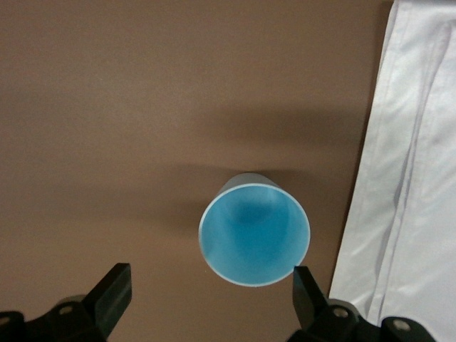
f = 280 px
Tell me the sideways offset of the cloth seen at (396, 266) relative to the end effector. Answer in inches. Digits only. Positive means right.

+7

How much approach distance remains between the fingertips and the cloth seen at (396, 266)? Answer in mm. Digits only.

114

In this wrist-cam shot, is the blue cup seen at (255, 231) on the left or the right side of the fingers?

right

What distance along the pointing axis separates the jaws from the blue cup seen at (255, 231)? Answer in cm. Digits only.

10

